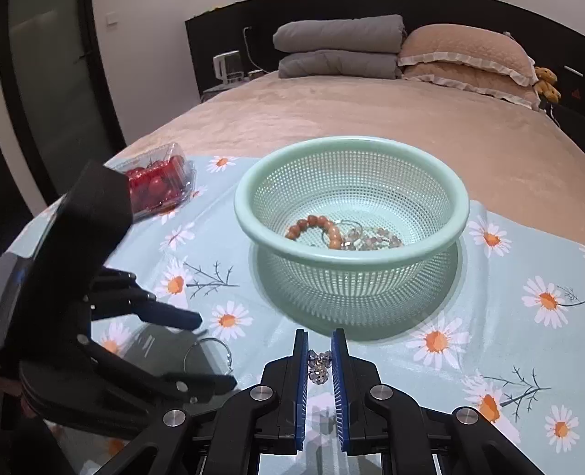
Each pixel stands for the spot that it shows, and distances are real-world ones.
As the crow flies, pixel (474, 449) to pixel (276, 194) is 29 cm.
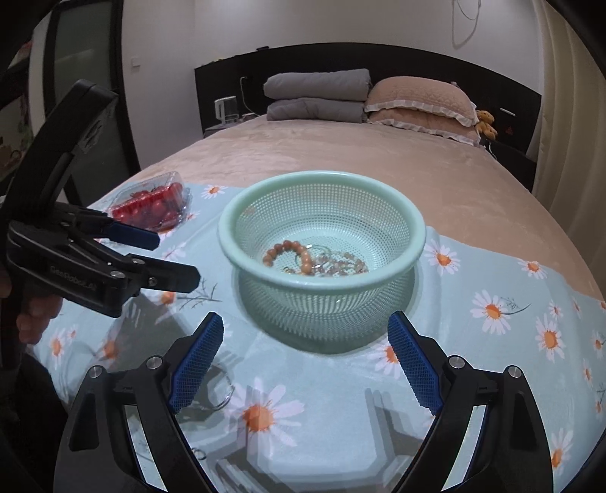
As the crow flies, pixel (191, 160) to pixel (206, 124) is 170 cm.
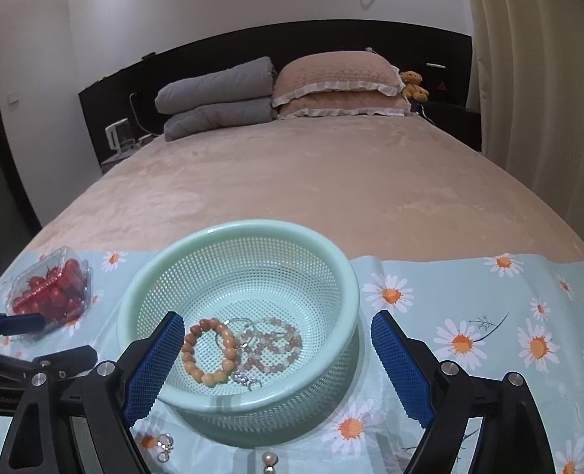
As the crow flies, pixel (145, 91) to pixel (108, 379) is 206 cm.
